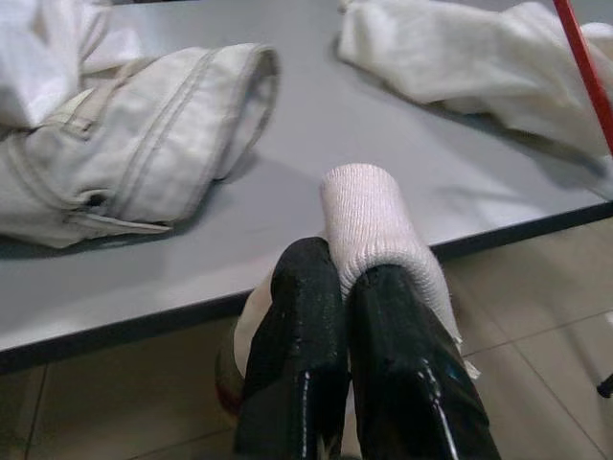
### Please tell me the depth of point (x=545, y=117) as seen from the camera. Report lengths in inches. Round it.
11

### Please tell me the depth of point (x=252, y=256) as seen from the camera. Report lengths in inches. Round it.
8

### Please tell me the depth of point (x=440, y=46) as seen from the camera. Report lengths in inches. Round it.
13

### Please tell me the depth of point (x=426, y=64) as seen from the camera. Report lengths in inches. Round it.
13

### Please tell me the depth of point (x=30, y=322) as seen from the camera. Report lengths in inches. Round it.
7

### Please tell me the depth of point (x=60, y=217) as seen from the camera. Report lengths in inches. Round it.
7

